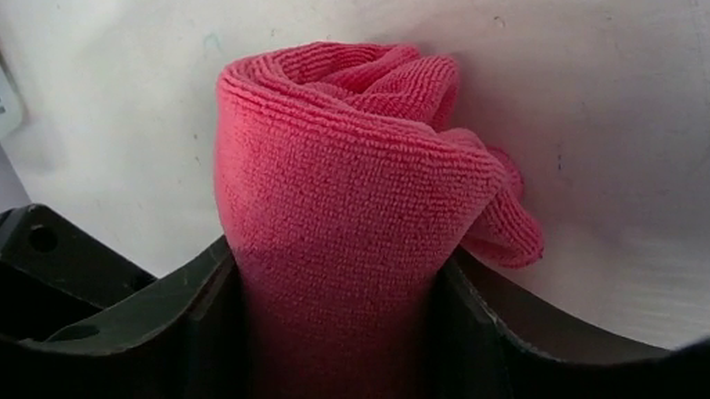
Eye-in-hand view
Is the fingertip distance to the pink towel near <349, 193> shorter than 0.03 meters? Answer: no
